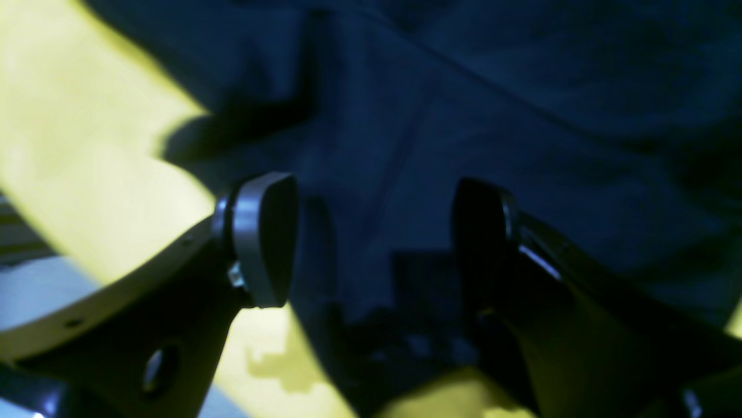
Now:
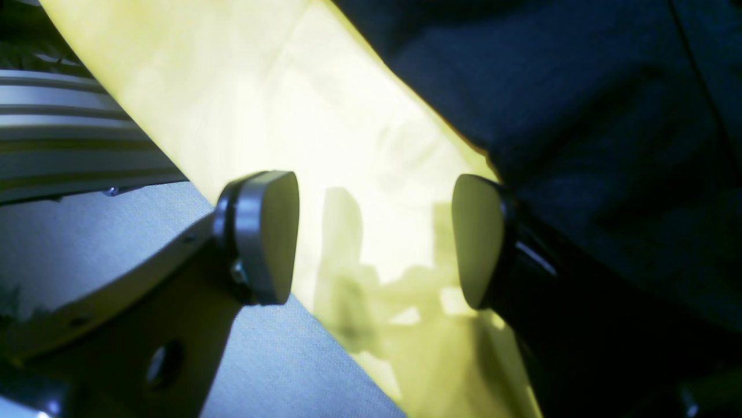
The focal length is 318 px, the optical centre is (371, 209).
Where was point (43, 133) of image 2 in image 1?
out of view
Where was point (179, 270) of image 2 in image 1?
on the gripper
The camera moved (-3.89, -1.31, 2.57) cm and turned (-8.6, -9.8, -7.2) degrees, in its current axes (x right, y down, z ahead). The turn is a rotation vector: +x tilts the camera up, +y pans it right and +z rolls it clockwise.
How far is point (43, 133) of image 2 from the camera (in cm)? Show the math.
Same point in image 1: out of view, so can't triangulate
Depth ≈ 18.9 cm
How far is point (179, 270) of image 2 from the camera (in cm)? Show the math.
Same point in image 1: it moves with the camera, so can't triangulate
Depth ≈ 6.5 cm
